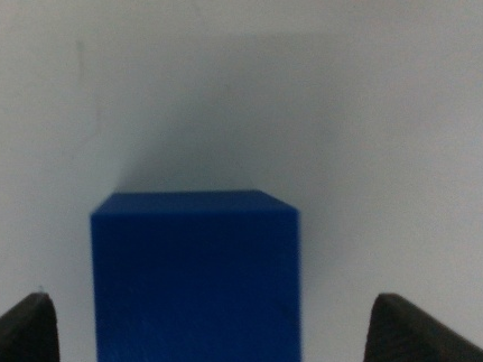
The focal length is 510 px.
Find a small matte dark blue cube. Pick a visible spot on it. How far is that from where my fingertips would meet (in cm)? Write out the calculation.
Where the fingertips would meet: pixel (208, 338), depth ≈ 11.9 cm
Small matte dark blue cube: pixel (196, 295), depth ≈ 11.4 cm
Ahead = object depth - fingertip depth = 11.4 - 11.9 = -0.5 cm
Right of the fingertips ≈ -0.3 cm
Down from the fingertips ≈ -1.1 cm
Distance = √(ahead² + right² + down²) = √((-0.5)² + (-0.3)² + (-1.1)²) = 1.2 cm
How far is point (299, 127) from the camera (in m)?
0.162
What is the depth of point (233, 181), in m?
0.164
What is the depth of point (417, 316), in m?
0.102
